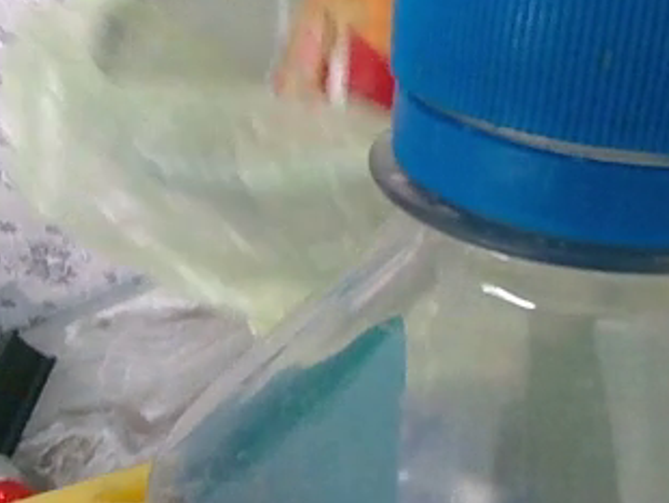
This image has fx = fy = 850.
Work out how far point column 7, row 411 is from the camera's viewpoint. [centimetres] Around 65.4 cm.
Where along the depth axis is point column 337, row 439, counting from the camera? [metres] Its depth is about 0.067 m.
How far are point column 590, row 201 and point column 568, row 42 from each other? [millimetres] About 12 mm.
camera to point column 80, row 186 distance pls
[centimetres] Looks like 21.1 cm.
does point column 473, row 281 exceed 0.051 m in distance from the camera yes
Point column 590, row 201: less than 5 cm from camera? no
